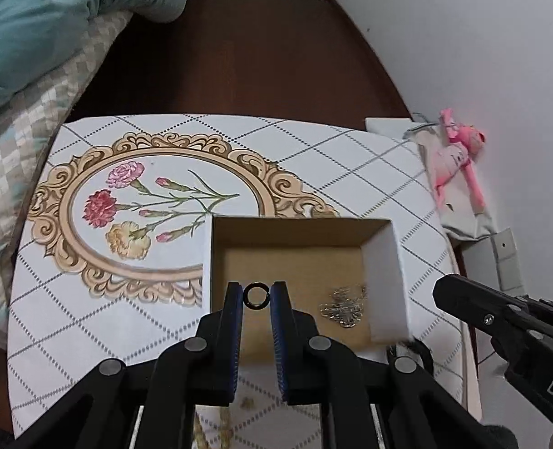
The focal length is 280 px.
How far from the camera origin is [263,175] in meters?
0.33

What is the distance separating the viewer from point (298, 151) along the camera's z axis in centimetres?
35.4

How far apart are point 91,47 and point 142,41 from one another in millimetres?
860

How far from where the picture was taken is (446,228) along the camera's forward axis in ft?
2.05

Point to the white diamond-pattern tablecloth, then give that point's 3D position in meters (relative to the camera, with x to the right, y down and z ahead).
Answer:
[107, 318], at (-0.166, 0.095, 0.230)

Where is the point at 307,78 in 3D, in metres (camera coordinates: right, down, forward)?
(0.145, -0.632, 1.095)

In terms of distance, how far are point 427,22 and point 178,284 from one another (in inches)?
47.97

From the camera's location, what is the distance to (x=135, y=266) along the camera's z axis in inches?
10.12

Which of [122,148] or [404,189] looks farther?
[404,189]

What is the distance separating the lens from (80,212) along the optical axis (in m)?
0.26

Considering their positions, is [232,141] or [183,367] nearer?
[183,367]

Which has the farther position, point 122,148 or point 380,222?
point 122,148

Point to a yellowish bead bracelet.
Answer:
(214,438)

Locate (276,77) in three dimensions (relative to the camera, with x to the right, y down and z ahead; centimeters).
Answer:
(1.0, -61.4, 105.7)

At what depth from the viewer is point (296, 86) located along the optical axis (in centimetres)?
105.4

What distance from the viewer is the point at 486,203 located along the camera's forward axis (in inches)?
26.62

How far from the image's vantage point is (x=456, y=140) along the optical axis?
697 millimetres

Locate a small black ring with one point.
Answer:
[255, 296]

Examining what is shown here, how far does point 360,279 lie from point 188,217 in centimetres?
20.1

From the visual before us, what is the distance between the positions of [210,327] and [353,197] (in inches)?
11.21
